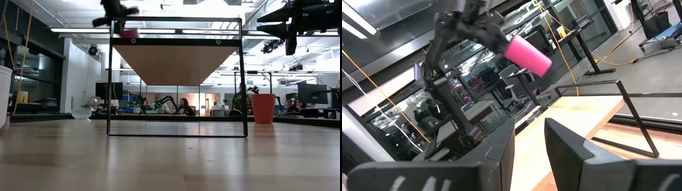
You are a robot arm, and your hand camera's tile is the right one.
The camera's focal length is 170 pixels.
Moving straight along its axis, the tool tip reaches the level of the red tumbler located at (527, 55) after 17.0in.
